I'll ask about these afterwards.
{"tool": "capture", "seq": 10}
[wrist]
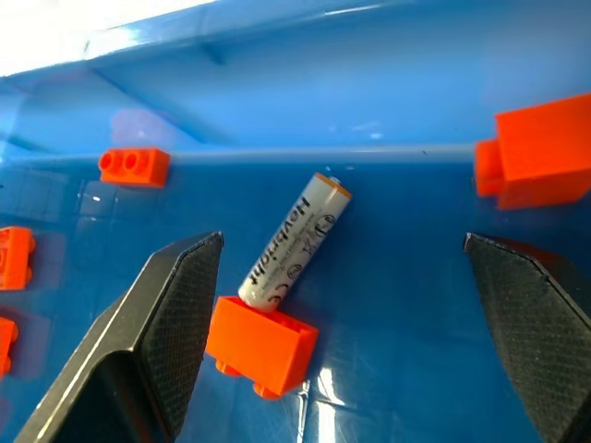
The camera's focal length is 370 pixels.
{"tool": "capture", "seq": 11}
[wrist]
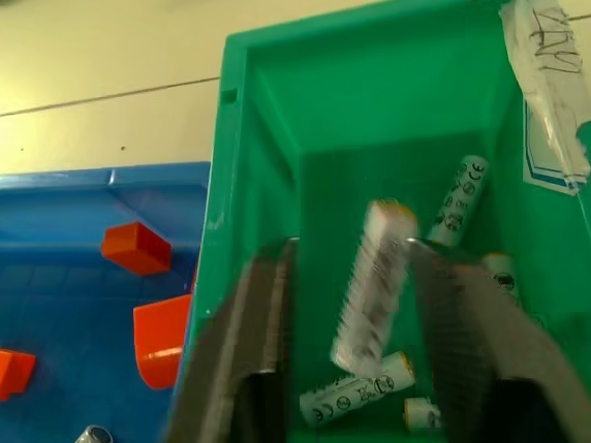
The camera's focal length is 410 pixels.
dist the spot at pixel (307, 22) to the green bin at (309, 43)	0.009 meters
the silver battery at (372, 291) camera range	0.121 meters
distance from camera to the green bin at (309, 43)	0.164 meters
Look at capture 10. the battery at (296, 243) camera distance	0.127 meters
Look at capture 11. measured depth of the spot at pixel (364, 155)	0.211 meters
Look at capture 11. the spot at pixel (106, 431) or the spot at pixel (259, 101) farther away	the spot at pixel (106, 431)
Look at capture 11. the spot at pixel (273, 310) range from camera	0.066 meters
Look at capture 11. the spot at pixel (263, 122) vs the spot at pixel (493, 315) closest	the spot at pixel (493, 315)
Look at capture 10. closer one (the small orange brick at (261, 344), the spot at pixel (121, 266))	the small orange brick at (261, 344)
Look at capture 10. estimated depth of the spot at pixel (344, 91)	0.098 meters
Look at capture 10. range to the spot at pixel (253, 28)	0.078 meters
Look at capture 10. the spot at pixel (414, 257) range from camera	0.117 meters
